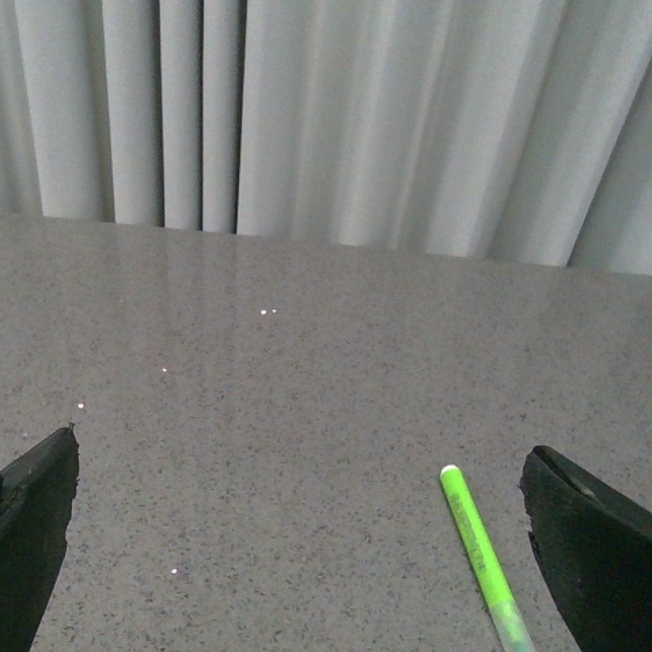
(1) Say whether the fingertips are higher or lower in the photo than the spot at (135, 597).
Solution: Higher.
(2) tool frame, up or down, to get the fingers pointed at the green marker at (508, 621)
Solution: Down.
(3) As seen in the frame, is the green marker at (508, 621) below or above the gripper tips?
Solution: Below.
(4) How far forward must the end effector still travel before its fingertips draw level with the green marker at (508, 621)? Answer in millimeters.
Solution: 94 mm.
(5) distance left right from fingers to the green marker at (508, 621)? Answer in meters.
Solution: Right: 0.131 m.
